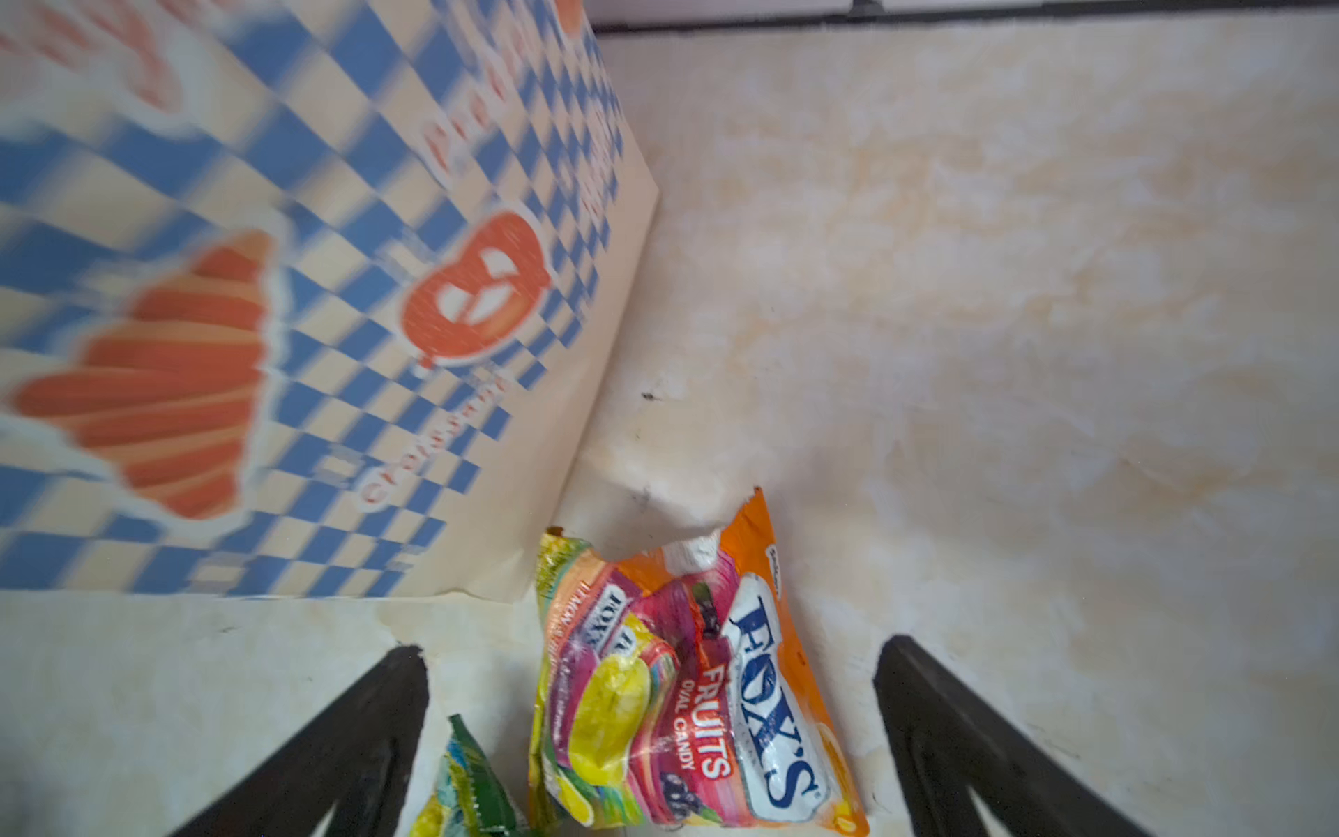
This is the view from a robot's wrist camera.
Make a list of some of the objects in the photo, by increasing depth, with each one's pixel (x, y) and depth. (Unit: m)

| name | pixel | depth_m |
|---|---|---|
| blue checkered paper box | [298, 298] | 0.111 |
| colorful candy packet | [677, 685] | 0.198 |

